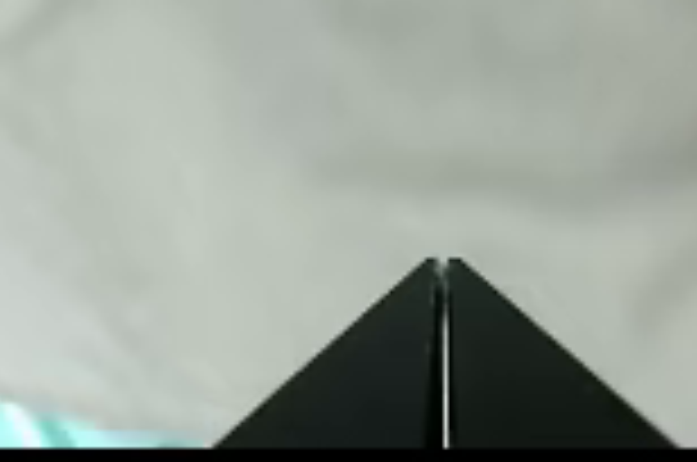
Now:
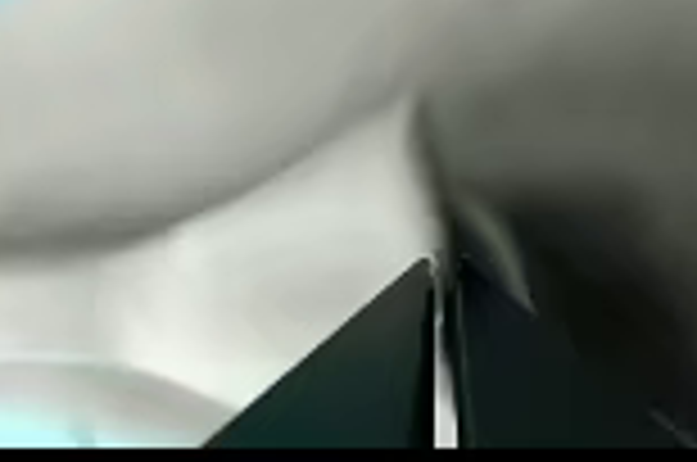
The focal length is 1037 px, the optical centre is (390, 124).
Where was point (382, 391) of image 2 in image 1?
on the gripper
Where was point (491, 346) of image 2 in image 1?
on the gripper
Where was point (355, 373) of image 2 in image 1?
on the gripper
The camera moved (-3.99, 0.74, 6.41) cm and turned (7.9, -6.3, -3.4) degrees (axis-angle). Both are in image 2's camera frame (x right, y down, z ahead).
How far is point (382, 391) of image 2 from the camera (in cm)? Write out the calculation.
Same point in image 1: it moves with the camera, so can't triangulate
Depth ≈ 14.0 cm
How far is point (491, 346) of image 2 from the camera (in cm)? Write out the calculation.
Same point in image 1: it moves with the camera, so can't triangulate
Depth ≈ 15.5 cm
